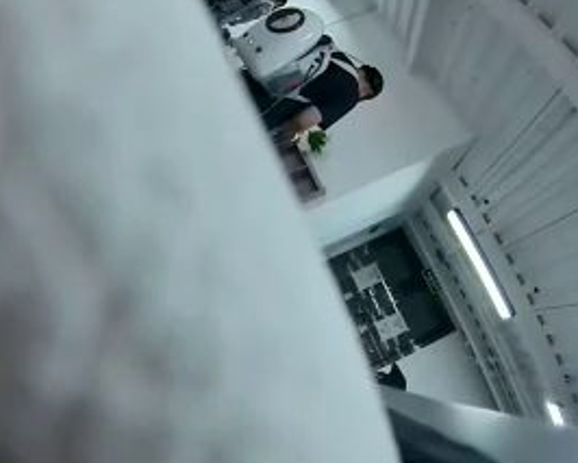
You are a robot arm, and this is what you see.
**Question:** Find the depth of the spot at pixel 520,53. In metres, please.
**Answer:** 1.65 m.

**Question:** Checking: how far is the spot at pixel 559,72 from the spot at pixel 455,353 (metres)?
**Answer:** 3.73 m.

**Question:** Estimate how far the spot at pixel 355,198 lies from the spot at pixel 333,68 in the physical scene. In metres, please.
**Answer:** 1.48 m.

